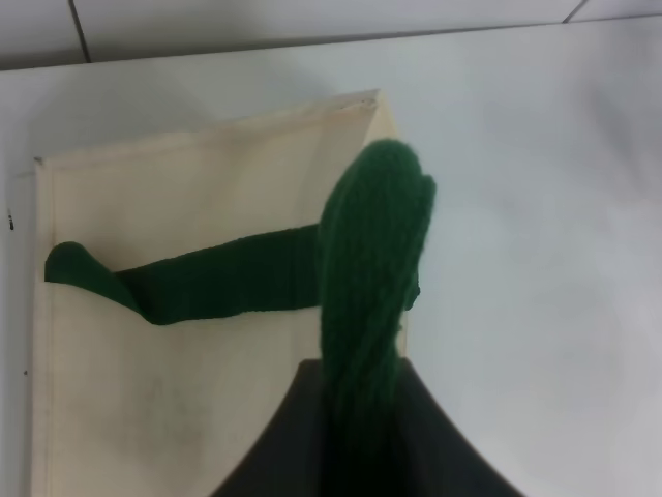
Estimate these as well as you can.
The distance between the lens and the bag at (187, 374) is 40.1cm.
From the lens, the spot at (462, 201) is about 48.9cm away.
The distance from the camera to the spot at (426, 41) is 50.3cm.
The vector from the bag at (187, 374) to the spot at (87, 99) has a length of 20.3cm.
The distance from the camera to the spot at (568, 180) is 51.2cm.
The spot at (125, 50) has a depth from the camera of 47.5cm.
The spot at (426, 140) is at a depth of 49.0cm.
